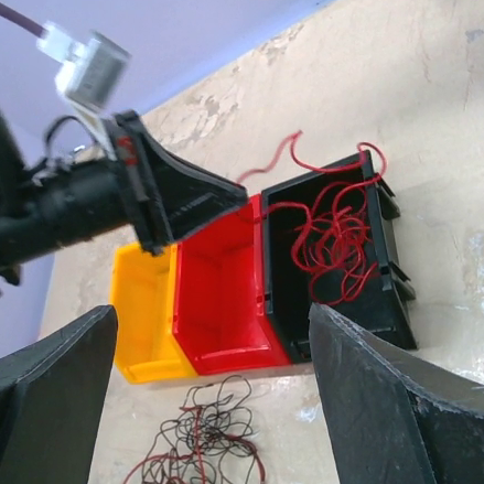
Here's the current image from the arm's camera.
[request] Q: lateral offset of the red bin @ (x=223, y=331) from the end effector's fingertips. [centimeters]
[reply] Right by 1.3cm.
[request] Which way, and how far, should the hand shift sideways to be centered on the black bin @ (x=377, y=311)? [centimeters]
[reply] Right by 16.1cm.
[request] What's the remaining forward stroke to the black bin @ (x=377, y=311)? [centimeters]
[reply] 15.3cm.
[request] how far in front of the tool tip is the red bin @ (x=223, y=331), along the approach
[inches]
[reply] 7.8in.
